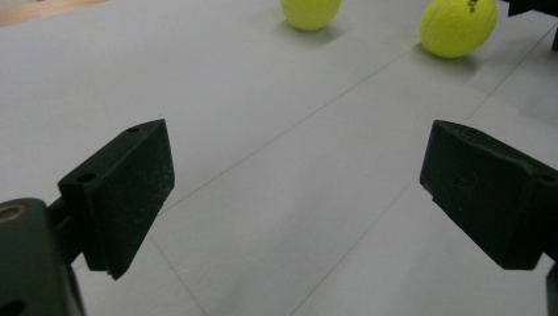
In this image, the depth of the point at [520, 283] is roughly 16.0 centimeters.
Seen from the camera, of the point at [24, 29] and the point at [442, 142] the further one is the point at [24, 29].
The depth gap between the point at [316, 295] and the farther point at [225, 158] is 5.3 centimeters.
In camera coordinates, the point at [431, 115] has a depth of 24.8 centimeters.
